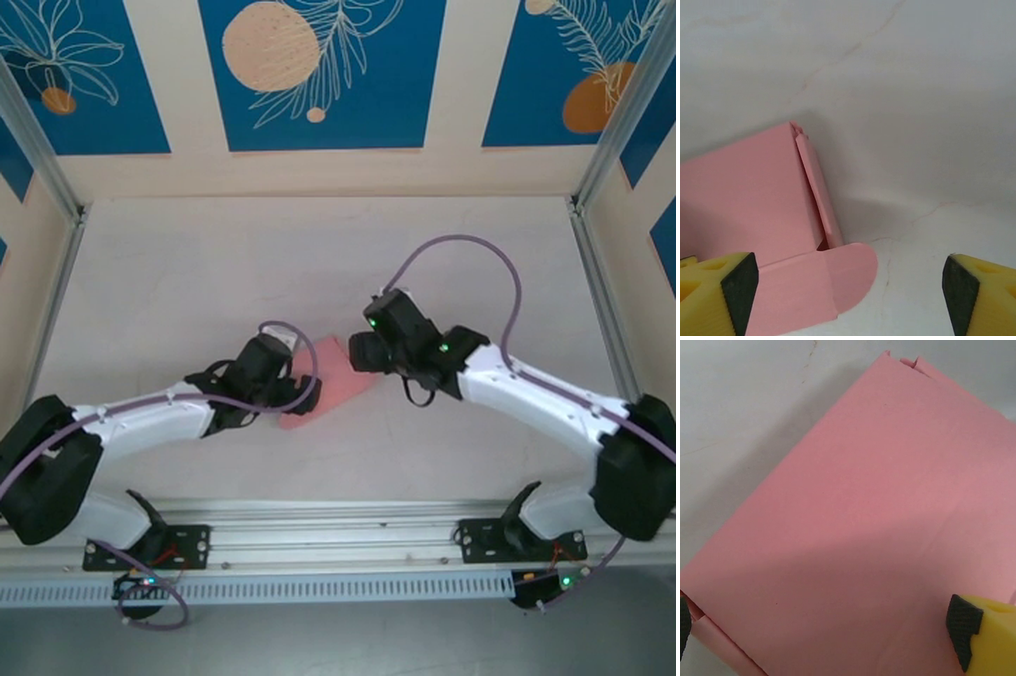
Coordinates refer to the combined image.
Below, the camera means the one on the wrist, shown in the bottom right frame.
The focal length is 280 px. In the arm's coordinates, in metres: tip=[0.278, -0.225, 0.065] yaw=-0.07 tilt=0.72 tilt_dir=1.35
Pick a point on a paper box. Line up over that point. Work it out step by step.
Paper box: pixel (870, 514)
Where the gripper would land: (816, 608)
Error right in the picture ≈ 0.023 m
Error up in the picture ≈ 0.035 m
Picture right, in the arm's axes = (cos(yaw), sin(yaw)) = (cos(-0.07), sin(-0.07)) = (0.998, -0.070)
Picture up, in the arm's axes = (-sin(yaw), cos(yaw)) = (0.070, 0.998)
Move = error right * picture right + error up * picture up = 0.023 * (0.998, -0.070) + 0.035 * (0.070, 0.998) = (0.025, 0.033) m
New position = tip + move = (0.278, -0.225) + (0.025, 0.033) = (0.303, -0.192) m
Length of the move = sqrt(0.025^2 + 0.033^2) = 0.041 m
Lined up already (within 0.02 m)? 0.041 >= 0.02, so no
